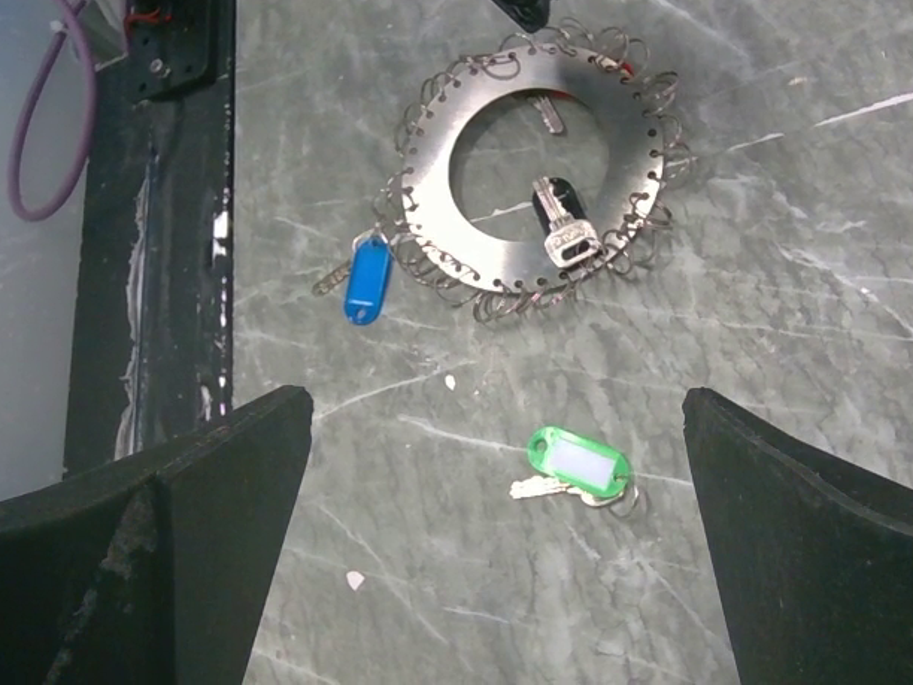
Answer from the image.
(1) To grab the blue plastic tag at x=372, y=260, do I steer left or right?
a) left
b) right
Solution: a
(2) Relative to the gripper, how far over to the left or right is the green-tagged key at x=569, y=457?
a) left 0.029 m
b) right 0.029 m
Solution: b
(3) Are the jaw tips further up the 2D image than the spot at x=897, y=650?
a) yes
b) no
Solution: a
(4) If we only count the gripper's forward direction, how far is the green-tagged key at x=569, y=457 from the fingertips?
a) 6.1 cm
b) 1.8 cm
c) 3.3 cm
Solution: a
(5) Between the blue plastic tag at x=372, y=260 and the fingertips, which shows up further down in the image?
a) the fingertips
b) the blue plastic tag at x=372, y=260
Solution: a
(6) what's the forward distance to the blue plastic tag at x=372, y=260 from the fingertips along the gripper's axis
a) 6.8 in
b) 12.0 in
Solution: a
